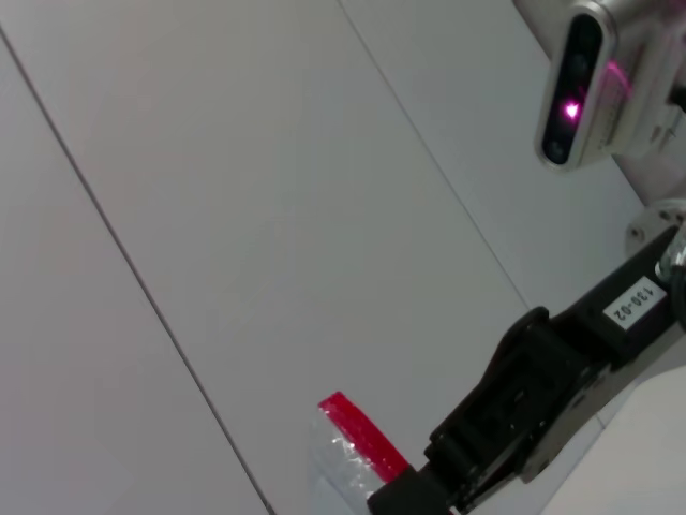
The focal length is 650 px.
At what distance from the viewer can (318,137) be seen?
0.606 m

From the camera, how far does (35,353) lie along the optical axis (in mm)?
411

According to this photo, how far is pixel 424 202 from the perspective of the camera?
652mm

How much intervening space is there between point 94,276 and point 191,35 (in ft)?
0.787

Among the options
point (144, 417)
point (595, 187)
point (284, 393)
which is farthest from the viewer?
point (595, 187)

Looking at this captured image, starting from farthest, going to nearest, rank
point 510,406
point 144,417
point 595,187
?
point 595,187 → point 144,417 → point 510,406

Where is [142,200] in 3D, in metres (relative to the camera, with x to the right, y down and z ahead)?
(-0.144, -0.045, 0.487)

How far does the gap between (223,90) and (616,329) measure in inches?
15.97

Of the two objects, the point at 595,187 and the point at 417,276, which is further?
the point at 595,187

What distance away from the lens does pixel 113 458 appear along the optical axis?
41.2cm

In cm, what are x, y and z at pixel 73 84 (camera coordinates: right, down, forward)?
(-19.5, -13.1, 49.1)

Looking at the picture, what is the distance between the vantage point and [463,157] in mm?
709

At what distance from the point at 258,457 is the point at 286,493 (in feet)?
0.105

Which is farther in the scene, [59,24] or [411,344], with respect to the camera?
[411,344]

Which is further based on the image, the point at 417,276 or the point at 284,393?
the point at 417,276

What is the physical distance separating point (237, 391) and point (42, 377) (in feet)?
0.426

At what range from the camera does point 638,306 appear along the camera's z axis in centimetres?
27.5

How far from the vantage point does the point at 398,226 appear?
2.034ft

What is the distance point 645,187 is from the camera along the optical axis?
81.1 cm

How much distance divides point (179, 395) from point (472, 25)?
586mm

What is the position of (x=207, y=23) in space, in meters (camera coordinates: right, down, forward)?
(-0.113, -0.210, 0.582)

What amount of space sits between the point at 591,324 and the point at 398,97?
1.539ft

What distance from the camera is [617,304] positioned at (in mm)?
272
